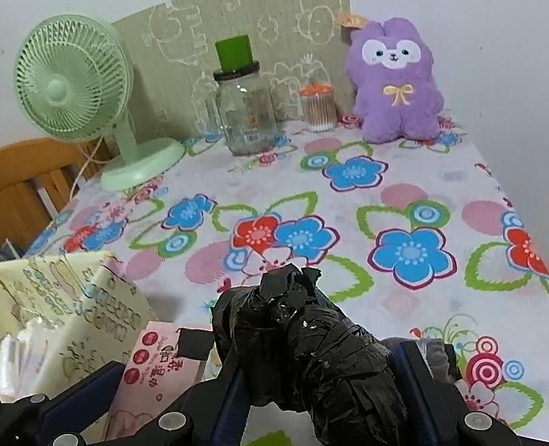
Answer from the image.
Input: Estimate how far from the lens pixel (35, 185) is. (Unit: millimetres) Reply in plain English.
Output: Roughly 866 mm.
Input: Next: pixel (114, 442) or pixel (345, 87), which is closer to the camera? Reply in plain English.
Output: Should be pixel (114, 442).
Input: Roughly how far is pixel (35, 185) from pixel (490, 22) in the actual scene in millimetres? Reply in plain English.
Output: Approximately 1123 mm.
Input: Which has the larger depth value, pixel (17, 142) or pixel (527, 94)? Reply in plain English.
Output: It's pixel (17, 142).
